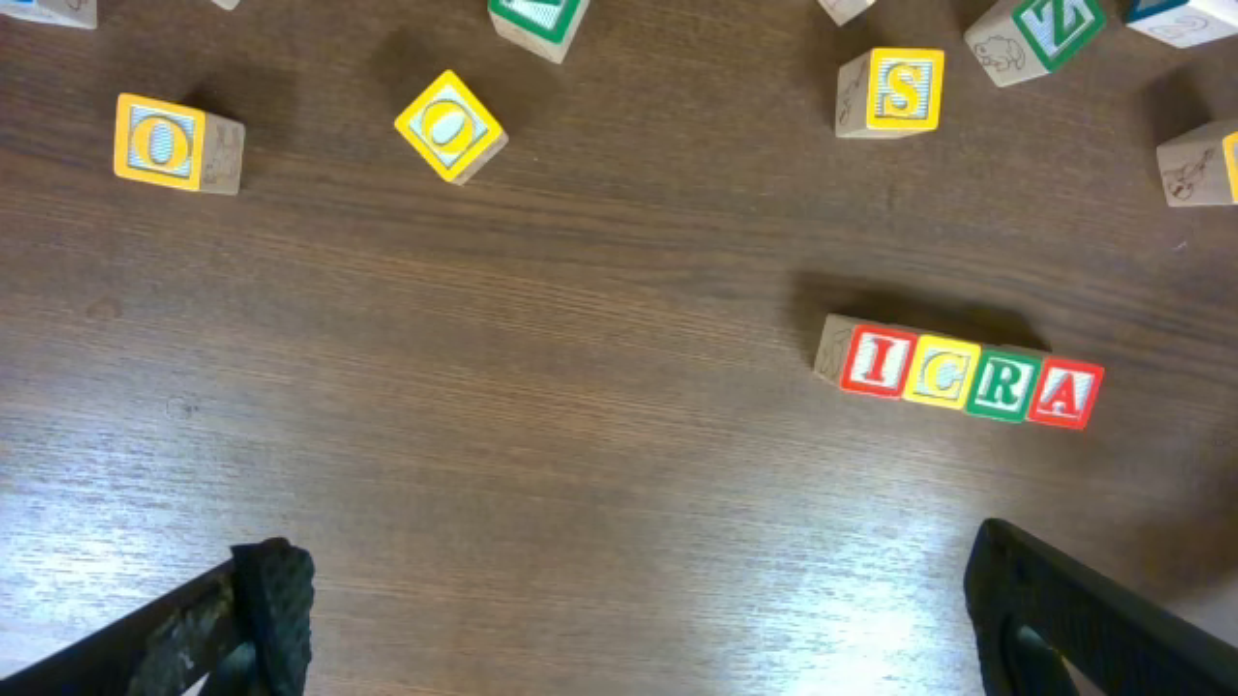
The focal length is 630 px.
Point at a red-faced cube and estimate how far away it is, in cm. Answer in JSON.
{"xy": [1064, 399], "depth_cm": 28.3}
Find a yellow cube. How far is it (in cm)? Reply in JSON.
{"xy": [948, 358], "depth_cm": 27.5}
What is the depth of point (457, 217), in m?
0.274
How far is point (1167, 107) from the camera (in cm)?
29.2
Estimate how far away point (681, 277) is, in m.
0.287
